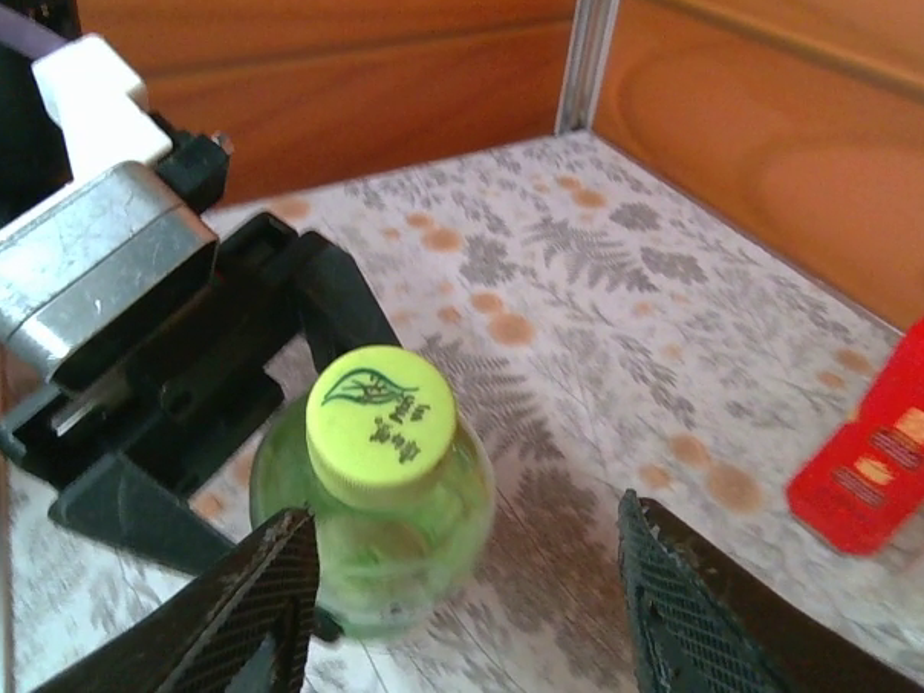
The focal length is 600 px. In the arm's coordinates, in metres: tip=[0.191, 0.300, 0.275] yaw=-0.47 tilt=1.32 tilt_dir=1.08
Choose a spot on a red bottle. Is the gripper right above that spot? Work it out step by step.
Red bottle: at (877, 445)
Spot straight below the gripper: below the image
Gap right in the image ≈ 0.249 m
Gap up in the image ≈ 0.160 m
Image right, in the arm's axes = (cos(yaw), sin(yaw)) = (cos(-0.47), sin(-0.47)) = (0.892, -0.453)
Image up, in the arm's axes = (-sin(yaw), cos(yaw)) = (0.453, 0.892)
Move = gap right × image right + gap up × image up = 0.249 × (0.892, -0.453) + 0.160 × (0.453, 0.892) = (0.295, 0.030) m
New position = tip + move = (0.191, 0.300) + (0.295, 0.030) = (0.486, 0.330) m
Distance to move = √(0.295² + 0.030²) = 0.297 m
Lined up (within 0.02 m)? 0.297 ≥ 0.02, so no
